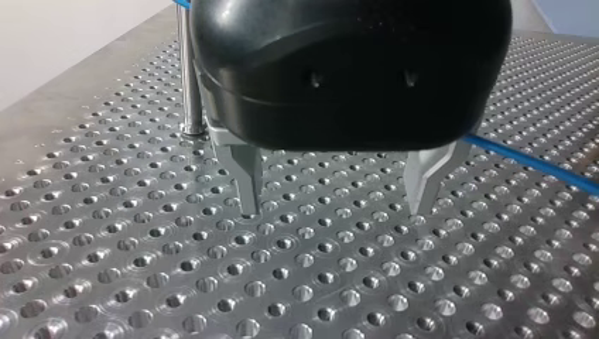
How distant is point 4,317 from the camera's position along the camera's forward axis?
156mm

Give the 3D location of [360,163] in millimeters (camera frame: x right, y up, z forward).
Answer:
(37, 13, 279)

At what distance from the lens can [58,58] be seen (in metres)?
1.130

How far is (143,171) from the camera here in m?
0.246

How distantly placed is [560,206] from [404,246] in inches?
4.43

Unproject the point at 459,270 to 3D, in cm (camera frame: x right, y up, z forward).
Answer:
(7.3, -4.1, 20.1)

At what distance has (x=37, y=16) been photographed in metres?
1.101

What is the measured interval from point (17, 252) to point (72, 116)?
141mm

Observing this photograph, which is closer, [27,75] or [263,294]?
[263,294]

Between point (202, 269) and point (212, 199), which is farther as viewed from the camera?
point (212, 199)

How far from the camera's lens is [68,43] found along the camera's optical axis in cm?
111.8

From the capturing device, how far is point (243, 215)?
8.74 inches

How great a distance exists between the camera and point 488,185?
0.884 feet

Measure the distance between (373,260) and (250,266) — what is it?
0.188 feet

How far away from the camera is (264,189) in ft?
0.795

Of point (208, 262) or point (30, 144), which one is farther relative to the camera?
point (30, 144)

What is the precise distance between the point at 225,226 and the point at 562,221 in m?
0.188

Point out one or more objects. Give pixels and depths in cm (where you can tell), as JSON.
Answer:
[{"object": "upright post", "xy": [190, 91], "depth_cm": 27.5}, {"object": "blue cable", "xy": [537, 164]}]
